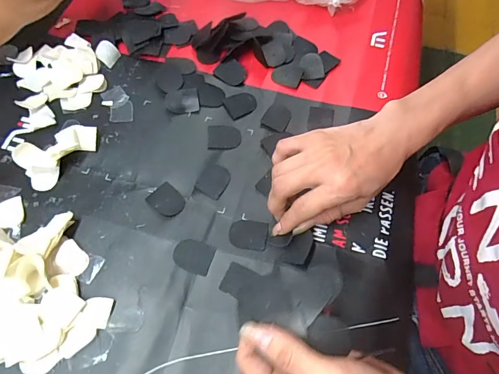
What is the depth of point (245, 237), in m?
0.353
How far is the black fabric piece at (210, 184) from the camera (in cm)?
38.0
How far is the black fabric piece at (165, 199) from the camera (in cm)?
36.6
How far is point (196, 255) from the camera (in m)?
0.341
